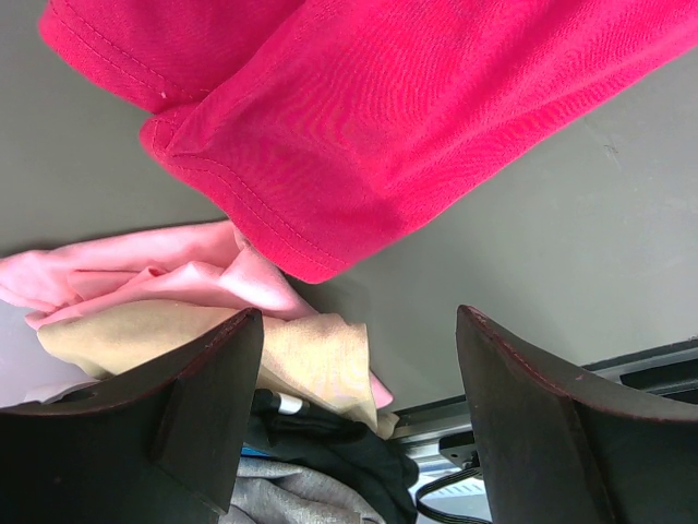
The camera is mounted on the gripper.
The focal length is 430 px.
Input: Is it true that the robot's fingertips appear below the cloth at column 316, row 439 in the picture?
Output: no
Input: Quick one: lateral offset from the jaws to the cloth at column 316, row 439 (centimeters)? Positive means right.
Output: -2.1
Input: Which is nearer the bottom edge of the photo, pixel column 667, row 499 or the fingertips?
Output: pixel column 667, row 499
